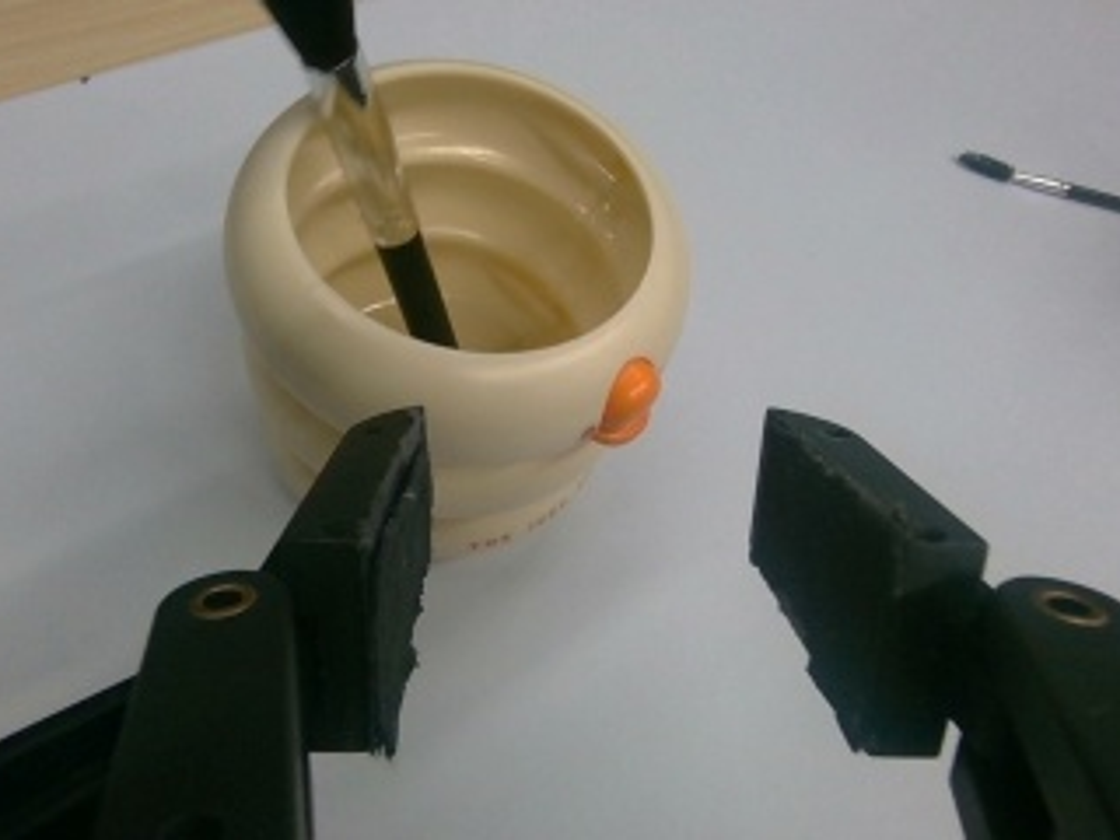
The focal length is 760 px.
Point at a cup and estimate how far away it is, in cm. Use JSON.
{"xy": [551, 225], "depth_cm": 20.7}
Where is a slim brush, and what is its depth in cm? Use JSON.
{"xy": [418, 288], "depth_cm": 18.4}
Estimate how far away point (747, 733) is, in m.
0.224
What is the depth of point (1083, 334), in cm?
32.8
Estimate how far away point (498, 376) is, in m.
0.145
